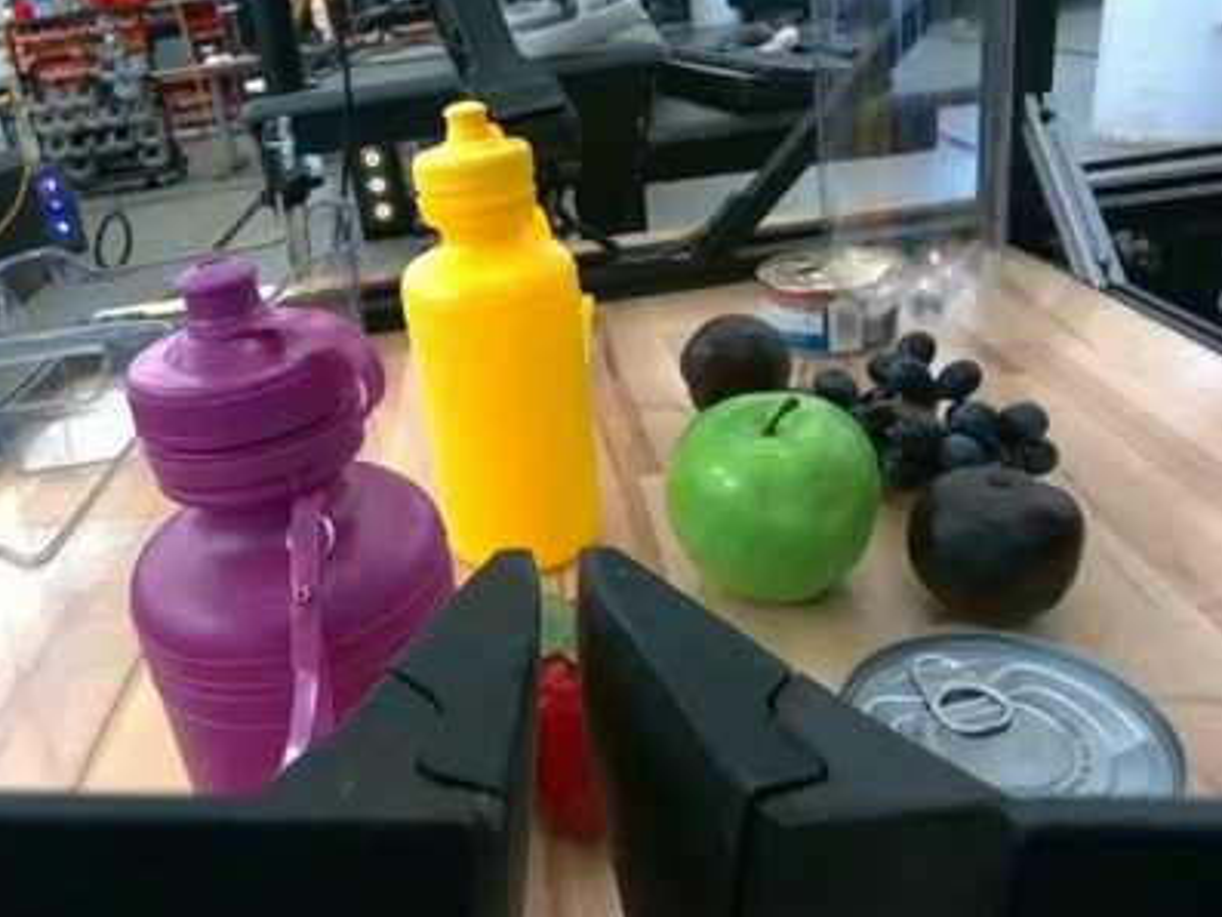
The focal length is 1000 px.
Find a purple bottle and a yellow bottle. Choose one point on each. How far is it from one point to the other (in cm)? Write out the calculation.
Purple bottle: pixel (290, 580), depth ≈ 19.6 cm
Yellow bottle: pixel (497, 324), depth ≈ 38.7 cm
Gap across the image ≈ 8.1 cm
Depth gap = 38.7 - 19.6 = 19.1 cm
Total distance = √(gap across the image² + depth gap²) = √(8.1² + 19.1²) = 20.7 cm
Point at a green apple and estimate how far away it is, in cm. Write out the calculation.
Position in the image: (777, 481)
Opposite edges: (669, 498), (878, 498)
Span in pixels = 878 - 669 = 209 px
True span ≈ 7.6 cm
Depth = focal length × true span / span in pixels = 1000 × 7.6 / 209 = 36.4 cm
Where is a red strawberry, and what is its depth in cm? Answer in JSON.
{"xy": [564, 767], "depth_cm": 28.5}
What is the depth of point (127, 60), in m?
4.81
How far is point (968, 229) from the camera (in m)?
0.46
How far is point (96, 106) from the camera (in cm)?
487.7
